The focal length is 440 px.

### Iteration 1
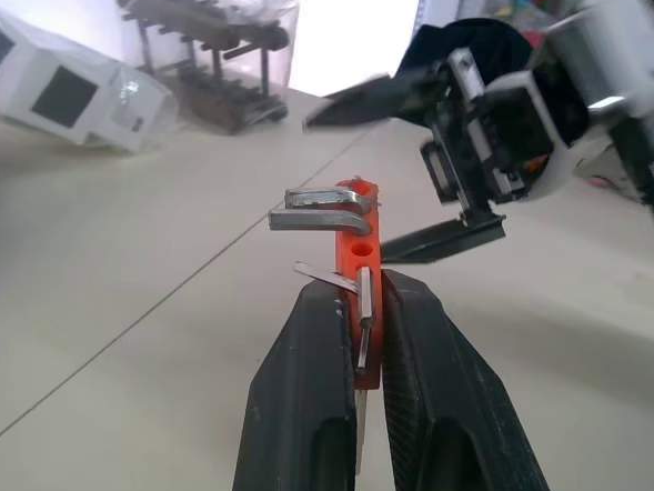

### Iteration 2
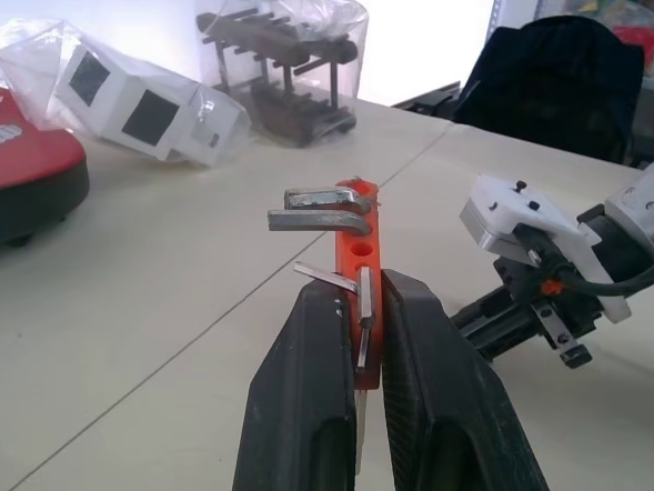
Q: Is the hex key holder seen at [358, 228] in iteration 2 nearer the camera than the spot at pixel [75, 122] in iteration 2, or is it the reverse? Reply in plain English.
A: The closer one is the hex key holder seen at [358, 228] in iteration 2.
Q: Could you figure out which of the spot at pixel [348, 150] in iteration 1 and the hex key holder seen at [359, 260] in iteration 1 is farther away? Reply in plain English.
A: I think the spot at pixel [348, 150] in iteration 1.
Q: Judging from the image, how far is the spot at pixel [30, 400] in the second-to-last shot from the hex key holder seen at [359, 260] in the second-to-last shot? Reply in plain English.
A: About 22.5 cm apart.
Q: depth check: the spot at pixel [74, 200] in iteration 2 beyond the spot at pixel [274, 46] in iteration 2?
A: no
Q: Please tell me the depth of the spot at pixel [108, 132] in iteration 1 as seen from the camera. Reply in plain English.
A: Somewhere near 43.2 cm.
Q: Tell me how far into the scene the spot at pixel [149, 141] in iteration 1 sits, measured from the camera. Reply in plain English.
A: Approximately 49.0 cm.
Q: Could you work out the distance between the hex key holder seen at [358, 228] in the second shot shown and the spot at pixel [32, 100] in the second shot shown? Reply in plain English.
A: Somewhere around 40.4 cm.
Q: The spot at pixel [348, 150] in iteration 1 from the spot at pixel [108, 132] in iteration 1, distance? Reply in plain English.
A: ~28.1 cm
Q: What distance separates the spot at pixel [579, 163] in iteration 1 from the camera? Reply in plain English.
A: Looks like 20.2 cm.
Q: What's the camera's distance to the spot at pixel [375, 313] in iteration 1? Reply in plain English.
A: The spot at pixel [375, 313] in iteration 1 sits about 8.2 cm away.
